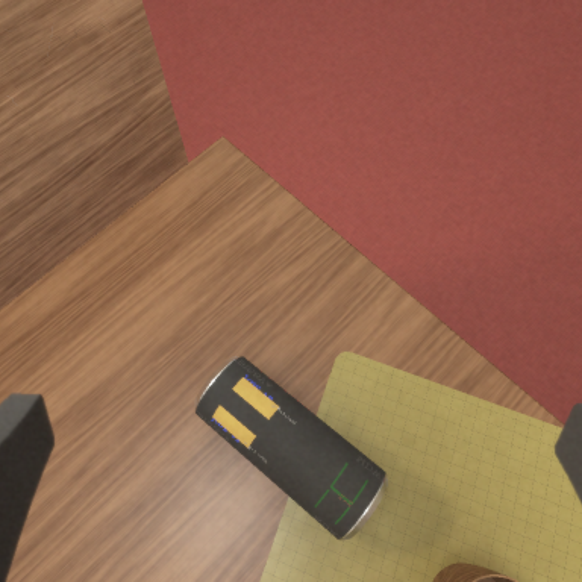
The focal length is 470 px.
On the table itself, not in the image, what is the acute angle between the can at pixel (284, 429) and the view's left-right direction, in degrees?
approximately 38°
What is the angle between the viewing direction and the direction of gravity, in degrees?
approximately 22°
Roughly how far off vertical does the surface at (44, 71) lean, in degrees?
approximately 0°
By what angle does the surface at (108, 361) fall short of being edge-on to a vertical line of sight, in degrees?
approximately 90°
